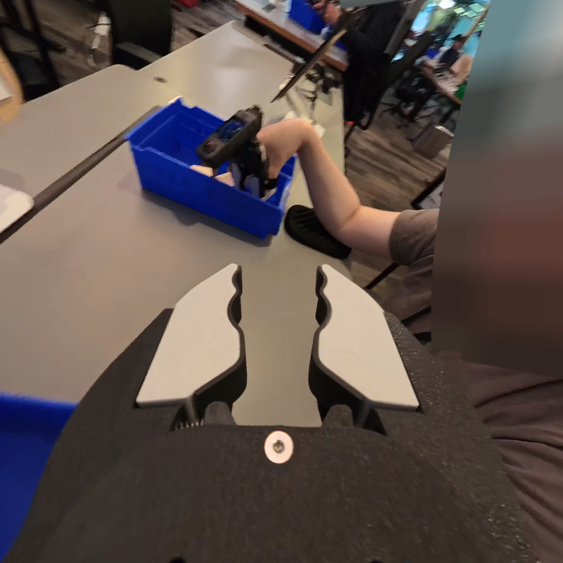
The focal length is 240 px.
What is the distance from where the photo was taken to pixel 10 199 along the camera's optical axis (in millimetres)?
358

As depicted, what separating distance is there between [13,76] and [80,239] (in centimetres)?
20.2

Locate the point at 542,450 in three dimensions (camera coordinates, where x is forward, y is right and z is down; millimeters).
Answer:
(226, 250, 162)

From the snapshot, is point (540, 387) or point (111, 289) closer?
point (540, 387)

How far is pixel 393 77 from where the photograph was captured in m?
1.72

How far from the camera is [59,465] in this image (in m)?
0.05

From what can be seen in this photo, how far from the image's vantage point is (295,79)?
0.69 m

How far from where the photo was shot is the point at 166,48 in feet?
4.09

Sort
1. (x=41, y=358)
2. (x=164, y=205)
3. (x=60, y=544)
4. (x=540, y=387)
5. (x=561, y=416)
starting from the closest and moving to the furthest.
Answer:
(x=60, y=544) < (x=561, y=416) < (x=540, y=387) < (x=41, y=358) < (x=164, y=205)

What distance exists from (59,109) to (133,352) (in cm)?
70.8

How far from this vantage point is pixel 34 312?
30.0 cm

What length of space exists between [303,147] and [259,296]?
0.30 metres

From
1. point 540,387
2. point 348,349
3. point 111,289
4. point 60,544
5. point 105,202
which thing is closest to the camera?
point 60,544

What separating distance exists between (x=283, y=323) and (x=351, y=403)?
36.9 cm

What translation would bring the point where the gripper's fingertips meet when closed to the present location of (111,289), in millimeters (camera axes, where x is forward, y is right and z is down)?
(205, -251, 19)

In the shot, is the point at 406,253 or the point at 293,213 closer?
the point at 406,253

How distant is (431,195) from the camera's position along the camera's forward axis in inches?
31.96

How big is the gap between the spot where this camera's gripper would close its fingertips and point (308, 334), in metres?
0.32

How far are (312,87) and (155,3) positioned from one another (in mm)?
816

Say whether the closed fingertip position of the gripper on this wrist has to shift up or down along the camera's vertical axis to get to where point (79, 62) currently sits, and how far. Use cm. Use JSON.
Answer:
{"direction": "up", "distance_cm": 161.4}

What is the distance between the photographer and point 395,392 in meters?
0.07

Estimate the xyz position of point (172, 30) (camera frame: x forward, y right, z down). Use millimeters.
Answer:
(1237, -569, -1312)

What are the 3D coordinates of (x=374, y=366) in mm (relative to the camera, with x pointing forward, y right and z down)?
(71, 28, 26)

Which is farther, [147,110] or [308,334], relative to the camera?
[147,110]

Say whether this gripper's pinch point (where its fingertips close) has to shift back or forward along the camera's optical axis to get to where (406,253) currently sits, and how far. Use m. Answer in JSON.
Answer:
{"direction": "forward", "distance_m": 0.332}

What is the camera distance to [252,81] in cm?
104.0

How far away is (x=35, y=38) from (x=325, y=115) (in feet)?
3.51
